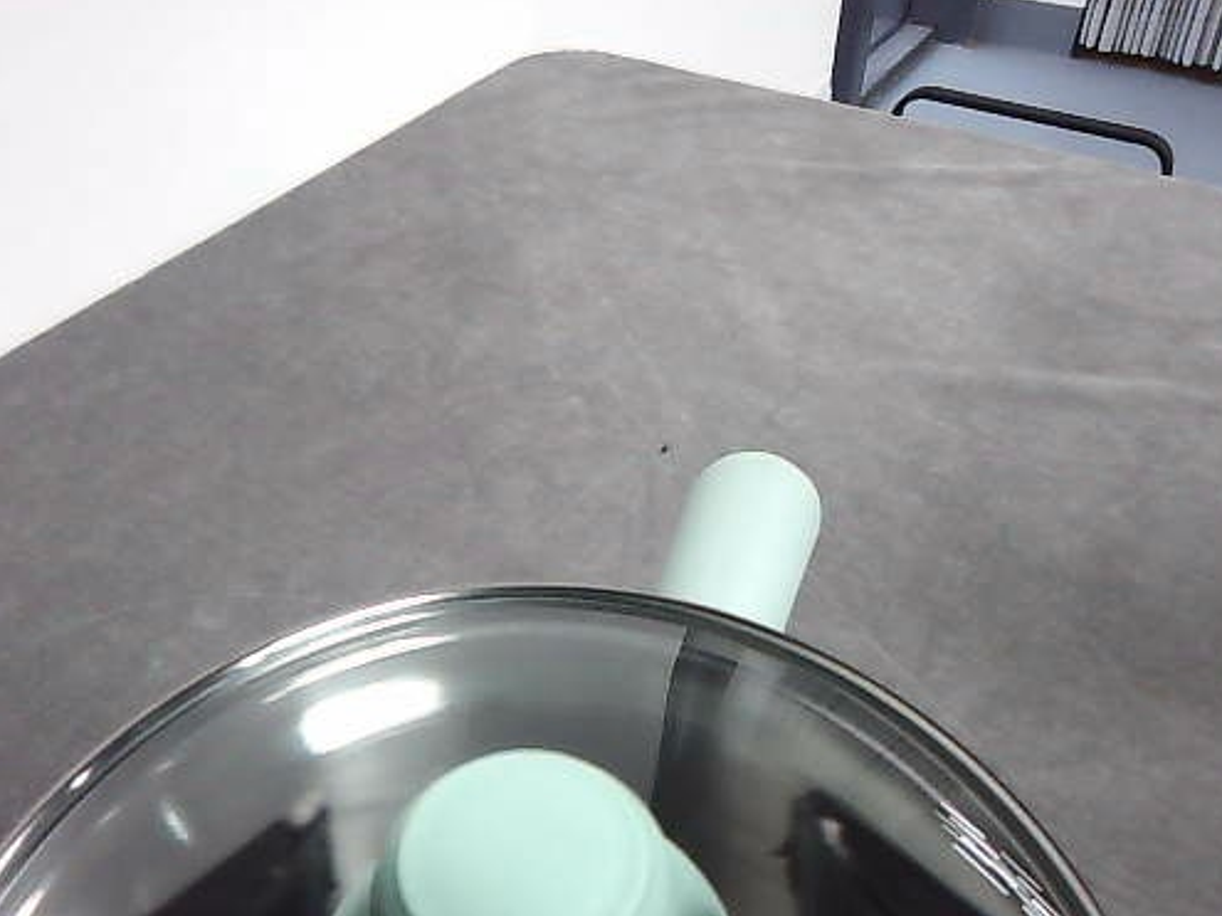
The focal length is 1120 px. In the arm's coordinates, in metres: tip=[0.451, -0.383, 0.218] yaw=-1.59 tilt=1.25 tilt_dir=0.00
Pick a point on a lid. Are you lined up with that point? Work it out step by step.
Lid: at (704, 709)
Going straight down, the gripper lands at: (570, 834)
Error right in the image ≈ 0.022 m
Error up in the image ≈ 0.059 m
Image right, in the arm's axes = (cos(yaw), sin(yaw)) = (cos(-1.59), sin(-1.59)) = (-0.019, -1.000)
Image up, in the arm's axes = (-sin(yaw), cos(yaw)) = (1.000, -0.019)
Move = error right * image right + error up * image up = 0.022 * (-0.019, -1.000) + 0.059 * (1.000, -0.019) = (0.059, -0.023) m
Goal = tip + move = (0.451, -0.383) + (0.059, -0.023) = (0.510, -0.406) m
Length of the move = sqrt(0.059^2 + (-0.023)^2) = 0.063 m
Lined up (within 0.02 m)? 0.063 >= 0.02, so no
